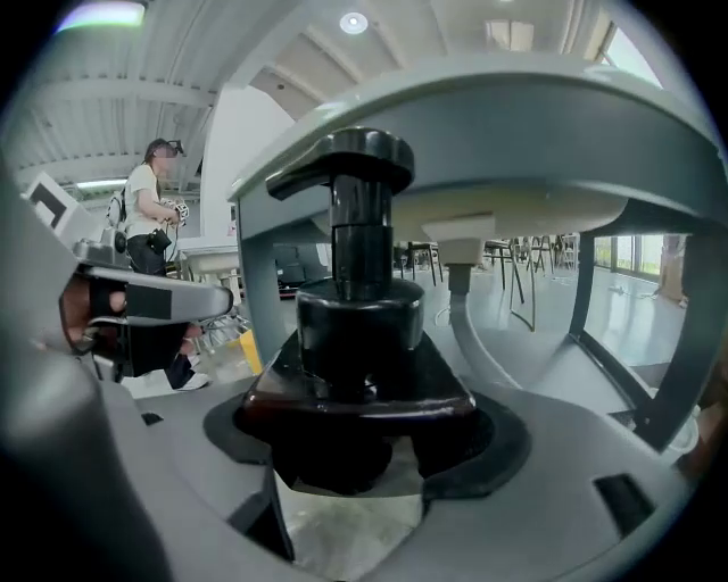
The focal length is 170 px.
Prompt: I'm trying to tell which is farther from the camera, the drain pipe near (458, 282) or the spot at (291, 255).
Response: the spot at (291, 255)

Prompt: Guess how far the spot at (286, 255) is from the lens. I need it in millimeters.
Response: 1387mm

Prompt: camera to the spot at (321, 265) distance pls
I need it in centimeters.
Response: 173.4cm

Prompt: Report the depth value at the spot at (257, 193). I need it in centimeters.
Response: 20.0cm

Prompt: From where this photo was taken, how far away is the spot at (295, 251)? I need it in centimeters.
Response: 138.4cm

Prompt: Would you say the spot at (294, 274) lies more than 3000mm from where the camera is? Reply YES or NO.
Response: NO

